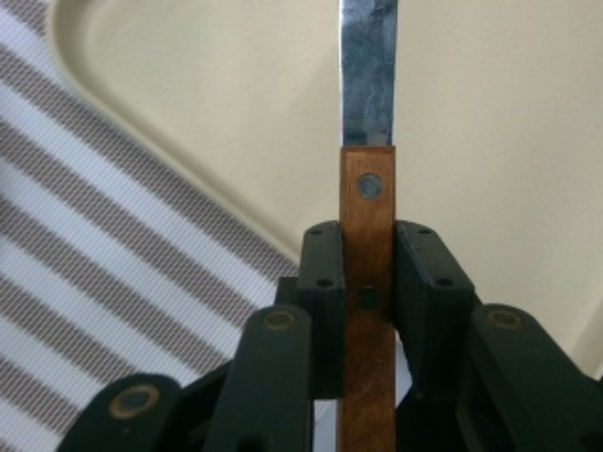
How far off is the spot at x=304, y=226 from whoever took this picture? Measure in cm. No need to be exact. 17 centimetres
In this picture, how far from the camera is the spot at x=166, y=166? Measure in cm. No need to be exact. 18 centimetres
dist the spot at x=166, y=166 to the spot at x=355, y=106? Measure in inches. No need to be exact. 4 inches
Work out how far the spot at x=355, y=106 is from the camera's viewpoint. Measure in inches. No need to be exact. 4 inches
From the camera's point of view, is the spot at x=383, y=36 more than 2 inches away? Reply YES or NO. YES
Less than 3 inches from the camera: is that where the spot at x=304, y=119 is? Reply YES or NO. NO
